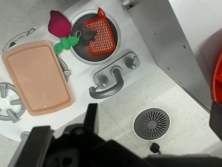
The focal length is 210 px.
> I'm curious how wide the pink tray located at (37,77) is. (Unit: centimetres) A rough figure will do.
15 cm.
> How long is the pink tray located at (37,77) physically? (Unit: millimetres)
225 mm.
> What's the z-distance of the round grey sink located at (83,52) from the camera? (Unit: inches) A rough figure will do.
26 in.
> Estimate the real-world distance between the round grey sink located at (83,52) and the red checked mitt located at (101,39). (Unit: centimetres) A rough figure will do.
7 cm.
